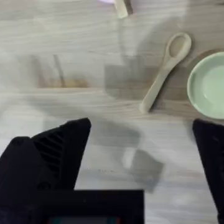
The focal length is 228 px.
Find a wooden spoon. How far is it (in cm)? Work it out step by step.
Position in the image: (165, 70)
Endpoints: (140, 110), (187, 33)
Size in pixels = √((187 - 140)² + (110 - 33)²) = 90 px
Actual size ≈ 11.1 cm
Distance = focal length · actual size / size in pixels = 228 · 11.1 / 90 = 28.1 cm
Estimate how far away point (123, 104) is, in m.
0.308
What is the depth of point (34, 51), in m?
0.303
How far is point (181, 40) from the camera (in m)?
0.259
